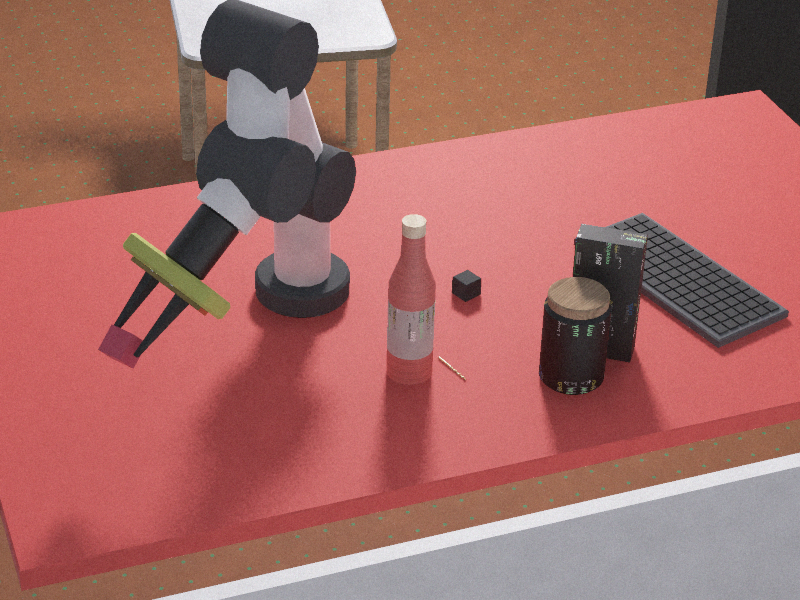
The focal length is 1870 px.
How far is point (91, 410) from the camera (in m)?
2.35
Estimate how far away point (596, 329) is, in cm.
234.1
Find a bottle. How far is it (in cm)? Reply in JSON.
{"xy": [411, 308], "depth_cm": 234.1}
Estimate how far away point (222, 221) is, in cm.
223.6
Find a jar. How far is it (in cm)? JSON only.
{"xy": [575, 335], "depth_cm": 233.9}
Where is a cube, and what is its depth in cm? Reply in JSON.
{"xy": [120, 346], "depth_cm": 223.1}
